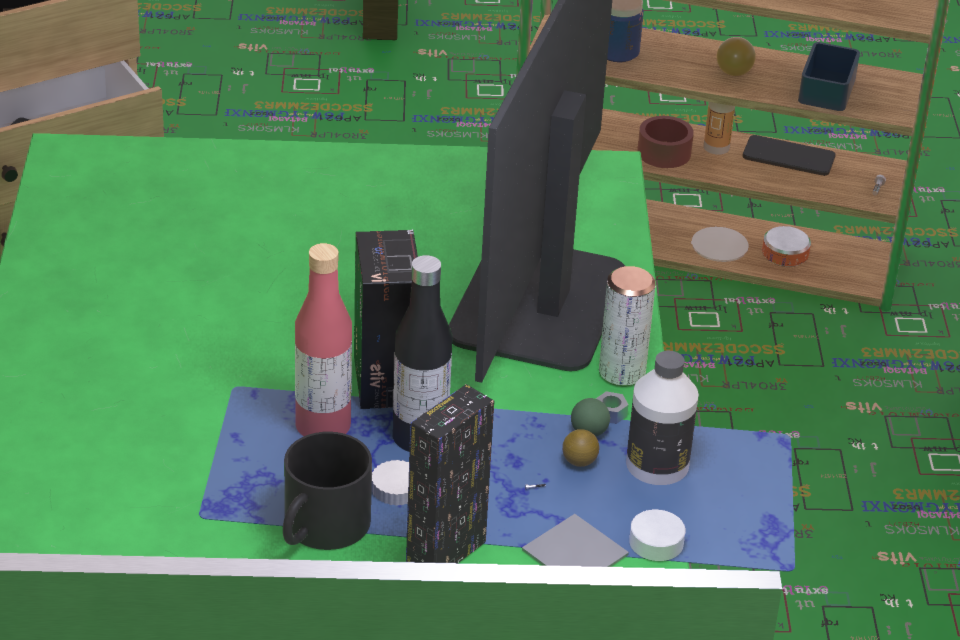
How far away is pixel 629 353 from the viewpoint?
2.586 m

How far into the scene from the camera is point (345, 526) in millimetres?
2375

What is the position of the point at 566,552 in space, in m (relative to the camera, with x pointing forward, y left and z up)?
(2.395, -0.089, -0.238)

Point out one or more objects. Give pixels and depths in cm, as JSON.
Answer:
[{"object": "can", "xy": [626, 325], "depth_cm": 256.2}, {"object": "cylinder", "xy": [657, 535], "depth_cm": 239.6}]

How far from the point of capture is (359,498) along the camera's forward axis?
2.366 metres

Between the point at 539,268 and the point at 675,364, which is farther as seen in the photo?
the point at 539,268

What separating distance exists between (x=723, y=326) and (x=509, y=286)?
1616 millimetres

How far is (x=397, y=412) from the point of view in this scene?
8.186 ft

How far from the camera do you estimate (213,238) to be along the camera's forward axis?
110.56 inches

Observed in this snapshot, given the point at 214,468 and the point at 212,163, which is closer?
the point at 214,468

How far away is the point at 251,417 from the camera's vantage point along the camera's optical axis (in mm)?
2548

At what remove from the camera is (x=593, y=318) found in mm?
2700

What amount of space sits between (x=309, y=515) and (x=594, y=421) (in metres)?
0.345

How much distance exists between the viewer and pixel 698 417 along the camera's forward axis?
388.5 cm

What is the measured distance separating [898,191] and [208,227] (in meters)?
1.652

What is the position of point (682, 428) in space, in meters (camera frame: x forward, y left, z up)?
(2.447, -0.212, -0.113)

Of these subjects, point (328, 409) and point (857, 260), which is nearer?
point (328, 409)

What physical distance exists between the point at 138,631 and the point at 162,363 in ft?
2.435
